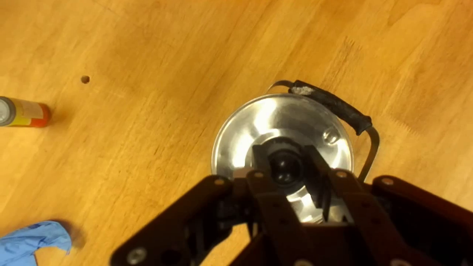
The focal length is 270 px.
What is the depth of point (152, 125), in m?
0.300
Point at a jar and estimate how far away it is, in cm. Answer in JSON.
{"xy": [23, 112], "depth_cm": 26.1}
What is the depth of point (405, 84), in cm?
29.7
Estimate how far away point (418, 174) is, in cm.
29.9
